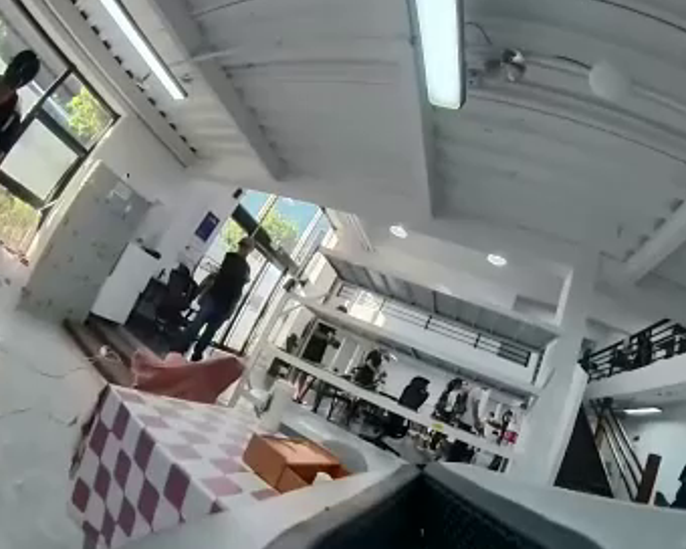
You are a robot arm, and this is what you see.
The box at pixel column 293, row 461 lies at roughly 0.68 m from the camera.
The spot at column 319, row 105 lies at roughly 2.55 m from the camera.
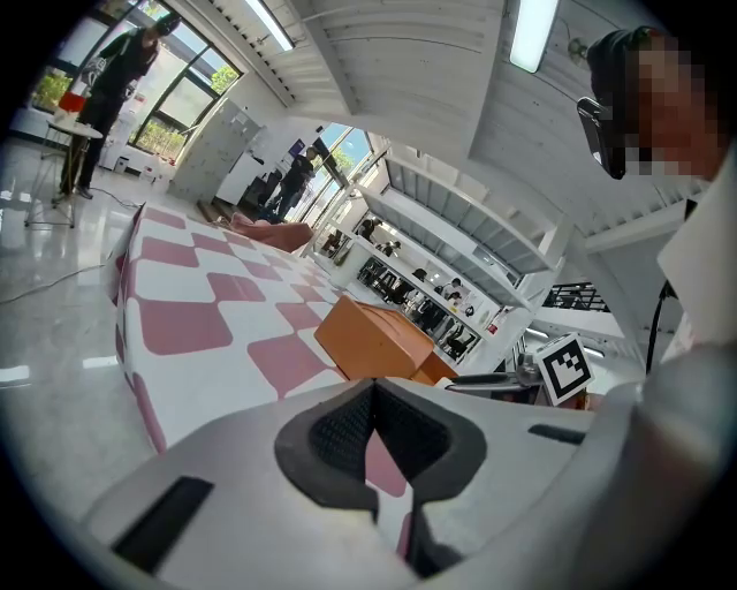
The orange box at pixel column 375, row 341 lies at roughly 0.21 m from the camera.
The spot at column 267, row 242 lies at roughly 1.37 m from the camera.
